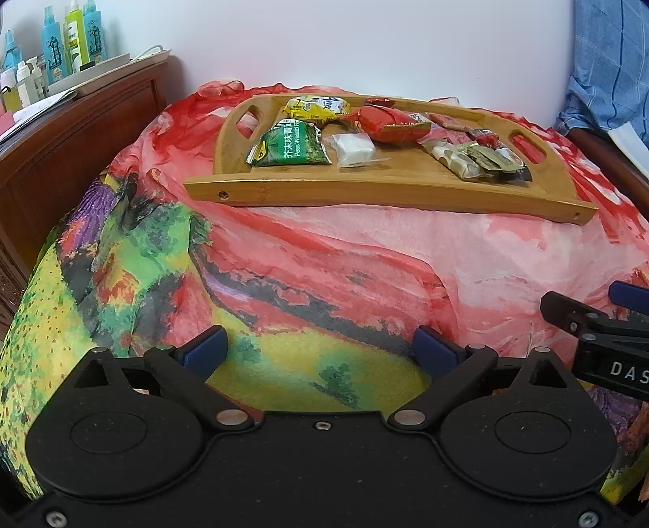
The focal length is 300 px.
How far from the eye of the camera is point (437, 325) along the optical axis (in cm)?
15.8

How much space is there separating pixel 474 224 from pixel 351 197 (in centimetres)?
10.1

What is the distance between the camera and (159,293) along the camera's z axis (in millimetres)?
175

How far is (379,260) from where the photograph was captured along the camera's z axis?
0.18m

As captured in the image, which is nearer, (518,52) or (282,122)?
(282,122)

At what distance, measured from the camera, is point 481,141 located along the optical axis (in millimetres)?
303

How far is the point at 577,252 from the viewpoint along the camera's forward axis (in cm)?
20.0

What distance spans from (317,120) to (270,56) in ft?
1.23

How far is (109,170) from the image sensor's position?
0.32 meters

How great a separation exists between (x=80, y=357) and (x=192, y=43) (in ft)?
2.18

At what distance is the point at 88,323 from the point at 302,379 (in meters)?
0.15

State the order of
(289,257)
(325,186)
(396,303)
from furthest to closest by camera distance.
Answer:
1. (325,186)
2. (289,257)
3. (396,303)

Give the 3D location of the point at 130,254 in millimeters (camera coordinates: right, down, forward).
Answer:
(-145, -1, 196)

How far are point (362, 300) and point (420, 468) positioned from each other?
0.13 m

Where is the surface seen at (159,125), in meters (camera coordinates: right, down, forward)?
(-0.276, -0.221, 0.426)

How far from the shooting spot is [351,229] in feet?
0.69

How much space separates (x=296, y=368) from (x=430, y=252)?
117mm

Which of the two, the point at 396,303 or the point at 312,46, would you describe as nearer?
the point at 396,303

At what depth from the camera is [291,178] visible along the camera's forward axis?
0.21 meters

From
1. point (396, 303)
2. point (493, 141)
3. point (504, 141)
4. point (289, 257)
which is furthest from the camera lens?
point (504, 141)

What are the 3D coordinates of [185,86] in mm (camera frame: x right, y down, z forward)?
(-322, -398, 578)

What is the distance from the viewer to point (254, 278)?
183mm

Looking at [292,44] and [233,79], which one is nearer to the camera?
[292,44]
